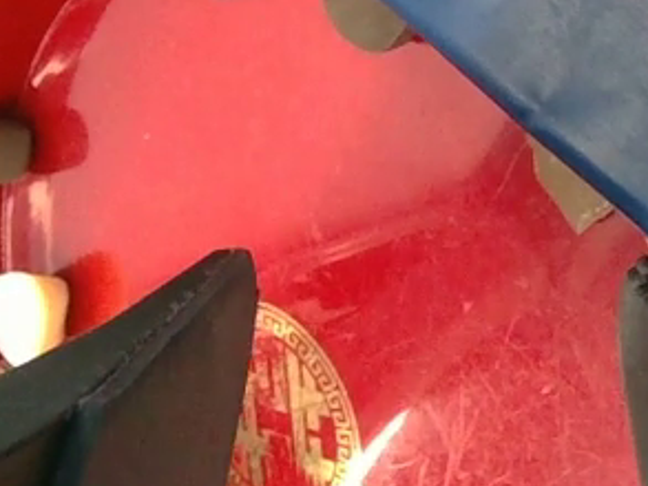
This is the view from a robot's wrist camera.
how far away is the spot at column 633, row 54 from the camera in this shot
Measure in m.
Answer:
Roughly 0.110 metres.
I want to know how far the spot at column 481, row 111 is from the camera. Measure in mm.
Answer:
It's about 203 millimetres away.
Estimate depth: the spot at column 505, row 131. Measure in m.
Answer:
0.200 metres, roughly.
